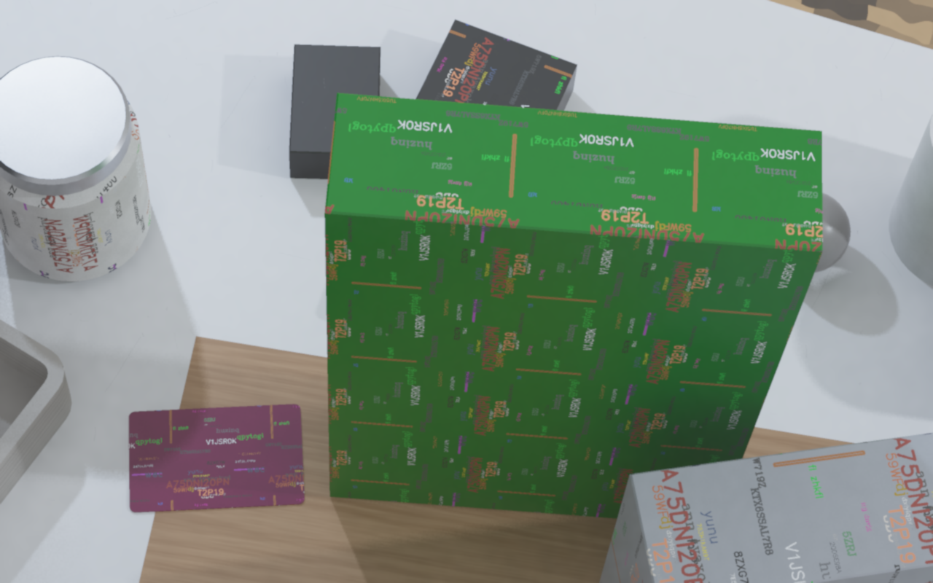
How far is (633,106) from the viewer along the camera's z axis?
4.225 feet

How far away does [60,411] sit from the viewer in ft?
3.868

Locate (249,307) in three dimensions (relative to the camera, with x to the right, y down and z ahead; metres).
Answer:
(-0.111, 0.008, 1.224)

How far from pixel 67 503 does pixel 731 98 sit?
417 mm

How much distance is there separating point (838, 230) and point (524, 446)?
22.2 centimetres

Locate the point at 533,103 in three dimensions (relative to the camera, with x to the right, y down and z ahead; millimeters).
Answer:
(35, -99, 1253)

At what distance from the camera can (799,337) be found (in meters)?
1.230

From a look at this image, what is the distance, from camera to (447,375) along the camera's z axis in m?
1.041

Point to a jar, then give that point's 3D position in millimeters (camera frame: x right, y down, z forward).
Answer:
[70,170], at (-189, -58, 1136)

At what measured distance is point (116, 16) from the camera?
1299 millimetres

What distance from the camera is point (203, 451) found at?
1.186 metres

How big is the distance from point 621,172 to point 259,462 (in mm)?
332

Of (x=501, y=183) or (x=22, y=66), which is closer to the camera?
(x=501, y=183)

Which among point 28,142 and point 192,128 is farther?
point 192,128

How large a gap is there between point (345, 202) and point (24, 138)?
0.931ft

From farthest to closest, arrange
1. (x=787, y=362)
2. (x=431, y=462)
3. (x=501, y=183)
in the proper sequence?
(x=787, y=362) > (x=431, y=462) > (x=501, y=183)

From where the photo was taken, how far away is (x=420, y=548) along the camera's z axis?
117.0 cm

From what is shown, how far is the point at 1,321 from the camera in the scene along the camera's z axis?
3.851 ft
